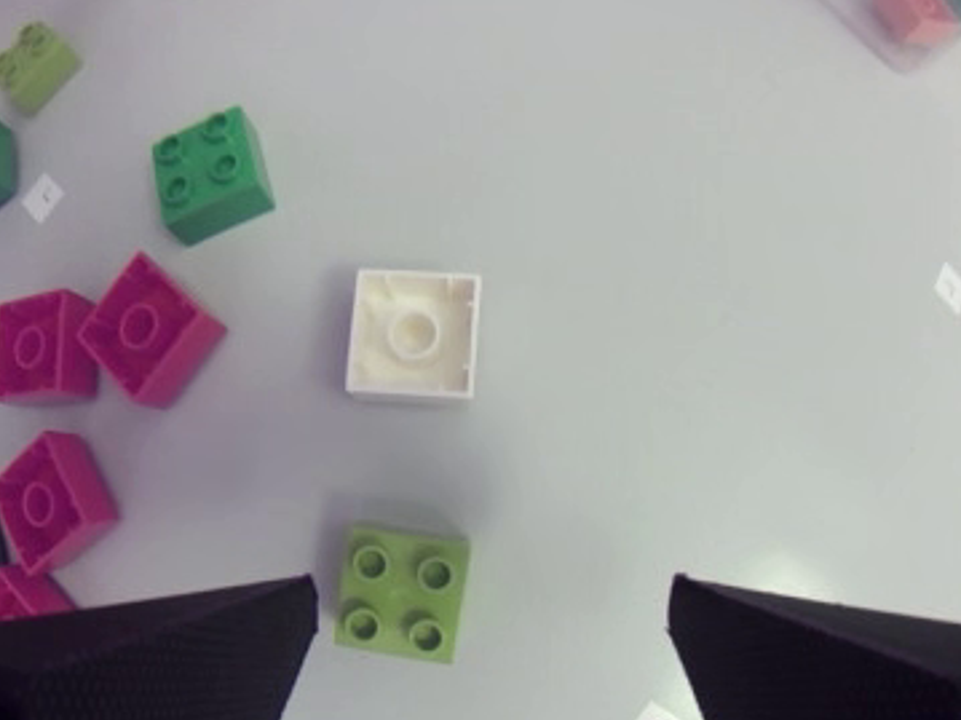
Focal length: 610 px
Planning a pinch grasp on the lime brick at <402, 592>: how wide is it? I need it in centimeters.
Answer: 3.0 cm.
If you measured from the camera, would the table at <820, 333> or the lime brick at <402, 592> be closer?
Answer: The lime brick.
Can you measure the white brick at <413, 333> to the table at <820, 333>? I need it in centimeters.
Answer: 13.0 cm.
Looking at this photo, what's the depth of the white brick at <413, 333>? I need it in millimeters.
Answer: 151 mm.
